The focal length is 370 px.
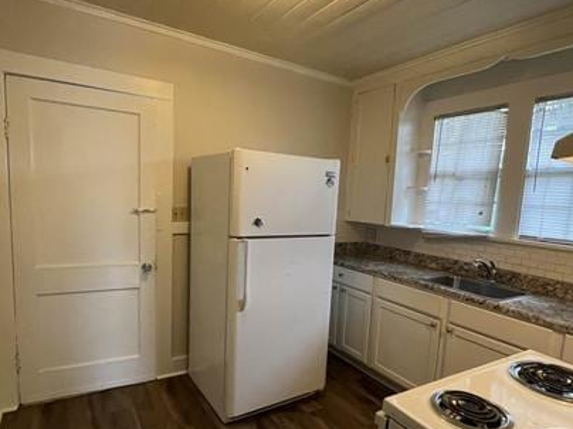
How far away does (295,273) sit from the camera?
2.37 m

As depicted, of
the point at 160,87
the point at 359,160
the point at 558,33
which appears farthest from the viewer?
the point at 359,160

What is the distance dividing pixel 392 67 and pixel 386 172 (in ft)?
2.78

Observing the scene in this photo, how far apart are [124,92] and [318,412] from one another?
2.44m

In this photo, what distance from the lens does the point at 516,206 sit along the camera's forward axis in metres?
2.57

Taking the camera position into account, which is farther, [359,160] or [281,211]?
[359,160]

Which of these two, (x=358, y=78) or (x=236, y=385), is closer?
(x=236, y=385)

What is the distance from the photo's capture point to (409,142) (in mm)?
3222

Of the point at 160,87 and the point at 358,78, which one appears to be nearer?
the point at 160,87

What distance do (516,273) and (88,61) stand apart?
10.2ft

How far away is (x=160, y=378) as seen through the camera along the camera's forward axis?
2.71 metres

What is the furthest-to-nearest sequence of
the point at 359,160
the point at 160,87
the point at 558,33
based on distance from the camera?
the point at 359,160
the point at 160,87
the point at 558,33

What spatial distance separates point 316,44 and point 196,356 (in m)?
2.40

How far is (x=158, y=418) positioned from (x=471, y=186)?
9.02 ft

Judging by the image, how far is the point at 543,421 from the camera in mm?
917

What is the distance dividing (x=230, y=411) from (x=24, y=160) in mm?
1922

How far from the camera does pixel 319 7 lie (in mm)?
2267

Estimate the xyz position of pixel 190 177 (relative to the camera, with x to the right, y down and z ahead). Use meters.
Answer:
(-0.69, -0.25, 2.75)

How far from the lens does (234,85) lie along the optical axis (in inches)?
117

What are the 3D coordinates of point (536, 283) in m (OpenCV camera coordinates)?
(1.64, 0.47, 2.40)

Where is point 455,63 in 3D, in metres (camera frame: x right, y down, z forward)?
(1.20, -1.06, 2.72)

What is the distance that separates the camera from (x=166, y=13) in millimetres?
2454

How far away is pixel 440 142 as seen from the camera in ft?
10.4
